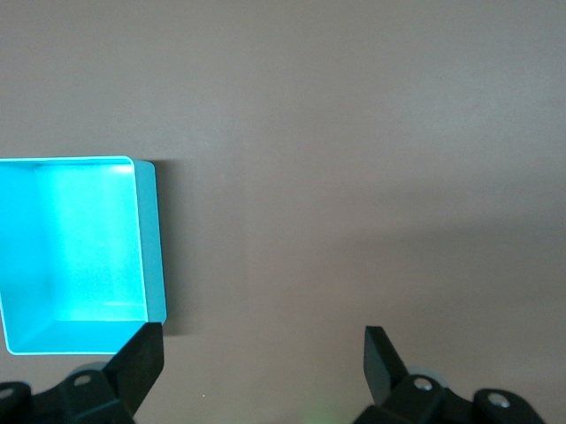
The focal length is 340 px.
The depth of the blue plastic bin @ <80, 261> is 25.1 in.
